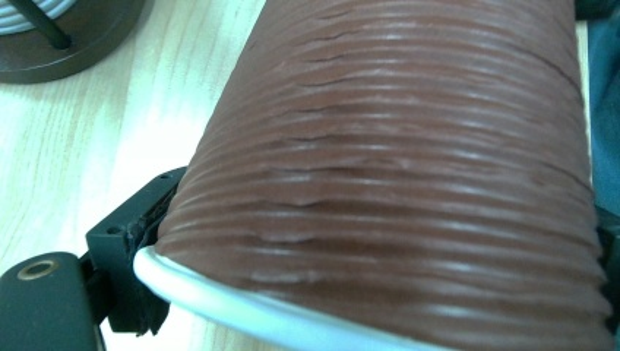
The camera is separated from the holder at pixel (72, 37) by fourteen centimetres.
Along the optical axis, the point at (133, 136) is offset behind the cup at pixel (408, 168) by ten centimetres.
The distance from the camera to the point at (63, 173) is fourteen centimetres.
The distance from the camera to the point at (301, 117) is five centimetres.
The range from the camera to the point at (363, 119) is five centimetres.
Seen from the camera, the point at (94, 306) lies at a depth of six centimetres.
The point at (51, 275) has a depth from the camera of six centimetres.
